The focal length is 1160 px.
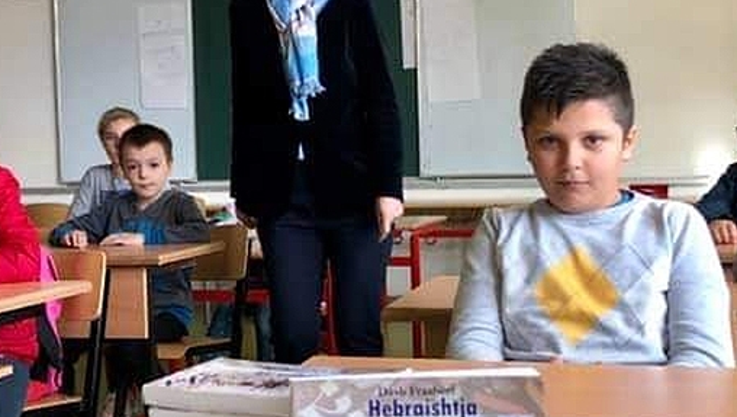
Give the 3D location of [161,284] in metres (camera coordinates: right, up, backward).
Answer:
(-0.65, -0.24, -3.67)

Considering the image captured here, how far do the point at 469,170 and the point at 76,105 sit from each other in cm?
224

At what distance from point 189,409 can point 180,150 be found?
5.59 metres

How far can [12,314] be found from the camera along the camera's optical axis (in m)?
2.17

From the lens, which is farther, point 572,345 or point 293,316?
point 293,316

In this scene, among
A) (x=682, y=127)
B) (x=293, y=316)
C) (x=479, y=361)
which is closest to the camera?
(x=479, y=361)

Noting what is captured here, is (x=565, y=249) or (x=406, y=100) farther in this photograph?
(x=406, y=100)

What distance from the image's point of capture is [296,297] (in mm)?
2532

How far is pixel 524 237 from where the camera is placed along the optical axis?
5.59 feet

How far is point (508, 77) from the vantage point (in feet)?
19.3

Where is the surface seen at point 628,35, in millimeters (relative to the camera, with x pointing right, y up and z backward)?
(1280, 850, -5746)

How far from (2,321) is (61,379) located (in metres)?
0.87

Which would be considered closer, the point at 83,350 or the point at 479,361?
the point at 479,361

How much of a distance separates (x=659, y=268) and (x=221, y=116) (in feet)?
15.8

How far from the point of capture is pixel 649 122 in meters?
5.74

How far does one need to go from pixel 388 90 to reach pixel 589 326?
3.71 ft

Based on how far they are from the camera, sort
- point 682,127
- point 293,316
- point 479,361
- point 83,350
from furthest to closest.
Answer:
point 682,127 → point 83,350 → point 293,316 → point 479,361

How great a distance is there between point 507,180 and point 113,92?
222 cm

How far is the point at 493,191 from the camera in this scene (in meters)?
5.99

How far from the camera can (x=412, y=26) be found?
5.98 meters

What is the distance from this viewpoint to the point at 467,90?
5.93m

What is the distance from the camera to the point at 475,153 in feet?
19.6

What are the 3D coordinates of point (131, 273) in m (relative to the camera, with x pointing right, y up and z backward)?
(-0.65, -0.18, -3.16)
